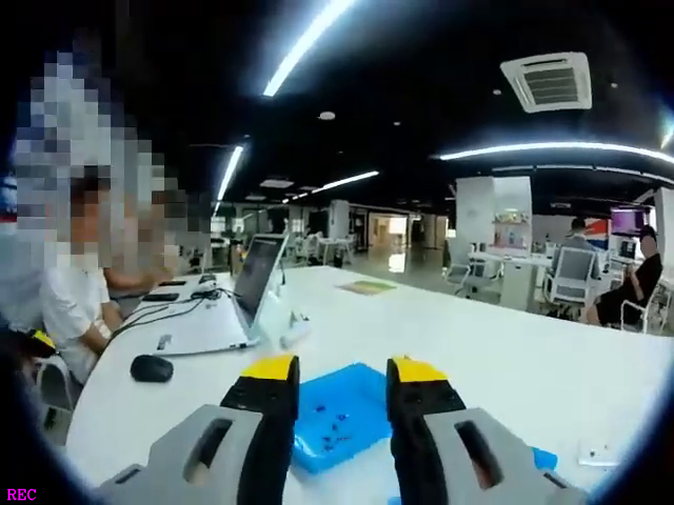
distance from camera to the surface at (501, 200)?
3.01 meters
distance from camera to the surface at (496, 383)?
0.28 meters
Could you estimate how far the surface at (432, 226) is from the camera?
4.59 meters
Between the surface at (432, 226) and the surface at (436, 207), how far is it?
0.45 meters
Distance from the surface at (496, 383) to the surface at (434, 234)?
4.72 meters
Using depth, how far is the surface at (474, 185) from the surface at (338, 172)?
3.06 meters
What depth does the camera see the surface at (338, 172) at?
4.59 meters
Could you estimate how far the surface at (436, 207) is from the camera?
4.59 meters
